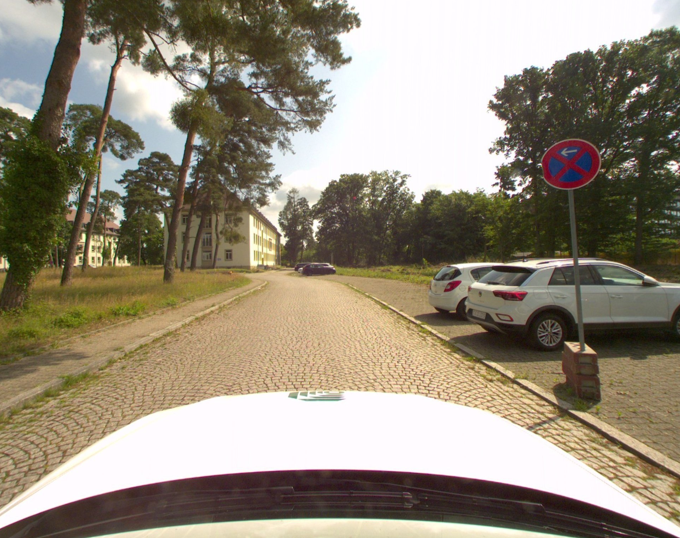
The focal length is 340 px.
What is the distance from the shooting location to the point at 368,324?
897cm

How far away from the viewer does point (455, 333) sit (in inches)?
315

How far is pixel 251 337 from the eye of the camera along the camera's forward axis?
23.6 ft

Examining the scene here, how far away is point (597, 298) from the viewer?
6416mm

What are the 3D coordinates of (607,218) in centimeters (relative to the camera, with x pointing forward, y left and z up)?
(4193, -3027, 579)

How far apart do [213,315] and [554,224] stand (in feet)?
180

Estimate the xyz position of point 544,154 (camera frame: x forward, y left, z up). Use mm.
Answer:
(4424, -2483, 1388)

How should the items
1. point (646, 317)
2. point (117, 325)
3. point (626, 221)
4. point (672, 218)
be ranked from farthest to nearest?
point (626, 221), point (672, 218), point (117, 325), point (646, 317)

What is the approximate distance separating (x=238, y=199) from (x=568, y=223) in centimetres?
4206

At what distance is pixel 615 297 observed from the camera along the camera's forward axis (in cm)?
641

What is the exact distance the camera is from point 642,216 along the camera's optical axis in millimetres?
41289

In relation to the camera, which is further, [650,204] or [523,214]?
[523,214]

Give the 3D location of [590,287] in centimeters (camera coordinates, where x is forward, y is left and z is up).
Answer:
(642, -433, -31)

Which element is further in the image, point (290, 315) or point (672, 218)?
point (672, 218)

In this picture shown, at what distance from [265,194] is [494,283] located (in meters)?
33.1

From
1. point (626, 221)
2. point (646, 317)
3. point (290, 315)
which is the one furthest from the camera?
point (626, 221)

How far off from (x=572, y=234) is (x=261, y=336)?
52317mm

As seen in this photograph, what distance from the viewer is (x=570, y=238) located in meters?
54.2

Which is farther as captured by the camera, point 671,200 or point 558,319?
point 671,200

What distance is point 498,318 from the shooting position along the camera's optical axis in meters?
6.40

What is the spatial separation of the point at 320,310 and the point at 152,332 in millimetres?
5144

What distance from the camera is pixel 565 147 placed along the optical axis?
4362mm

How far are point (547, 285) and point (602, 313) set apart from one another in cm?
120
